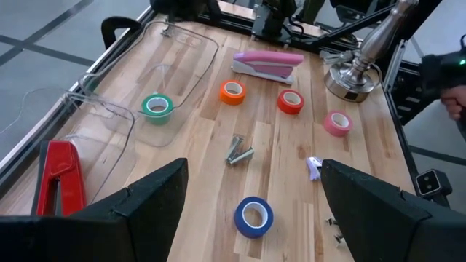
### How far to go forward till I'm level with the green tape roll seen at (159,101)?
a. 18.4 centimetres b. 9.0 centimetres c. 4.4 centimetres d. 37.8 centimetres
d

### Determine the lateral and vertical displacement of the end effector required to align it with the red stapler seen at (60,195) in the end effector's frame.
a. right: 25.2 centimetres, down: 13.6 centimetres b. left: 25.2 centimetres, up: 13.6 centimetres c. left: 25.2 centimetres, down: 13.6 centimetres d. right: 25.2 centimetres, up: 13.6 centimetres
c

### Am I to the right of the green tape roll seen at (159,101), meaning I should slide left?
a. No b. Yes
b

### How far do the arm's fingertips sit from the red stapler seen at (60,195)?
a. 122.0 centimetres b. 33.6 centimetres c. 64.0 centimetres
b

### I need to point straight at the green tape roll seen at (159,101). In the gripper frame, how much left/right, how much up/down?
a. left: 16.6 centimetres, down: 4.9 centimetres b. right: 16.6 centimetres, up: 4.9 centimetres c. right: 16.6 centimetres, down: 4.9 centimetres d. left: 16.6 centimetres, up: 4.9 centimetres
a

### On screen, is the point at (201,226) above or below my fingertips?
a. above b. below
b

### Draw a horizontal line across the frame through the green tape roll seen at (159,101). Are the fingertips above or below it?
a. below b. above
a

